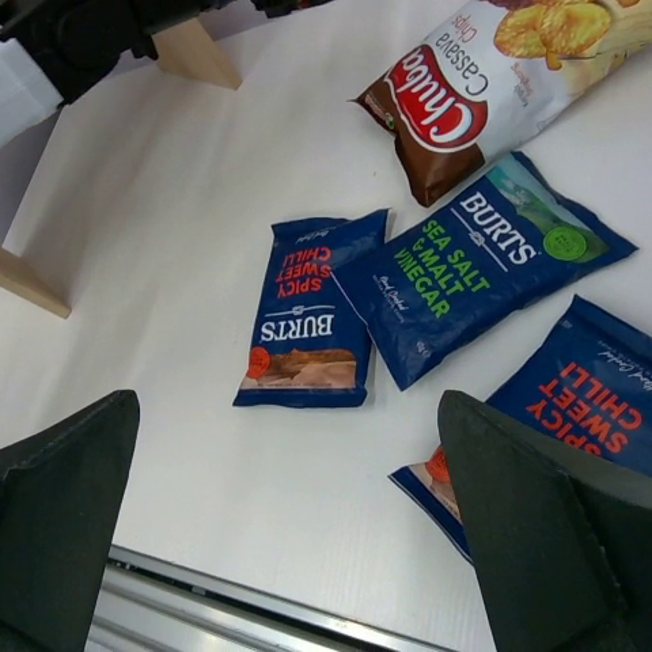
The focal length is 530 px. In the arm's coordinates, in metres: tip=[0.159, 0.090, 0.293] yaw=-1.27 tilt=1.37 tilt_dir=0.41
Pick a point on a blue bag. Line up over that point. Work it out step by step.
Blue bag: pixel (311, 342)
Going straight down, the gripper lands at: (489, 520)
Error right in the image ≈ -0.119 m
Error up in the image ≈ 0.155 m
Image right, in the arm's axes = (cos(yaw), sin(yaw)) = (cos(-1.27), sin(-1.27)) = (0.296, -0.955)
Image up, in the arm's axes = (-sin(yaw), cos(yaw)) = (0.955, 0.296)
Move = error right × image right + error up × image up = -0.119 × (0.296, -0.955) + 0.155 × (0.955, 0.296) = (0.113, 0.160) m
Target = tip + move = (0.159, 0.090) + (0.113, 0.160) = (0.272, 0.250) m
Distance to move = √(0.113² + 0.160²) = 0.196 m
Already lined up (within 0.02 m)? 0.196 ≥ 0.02, so no
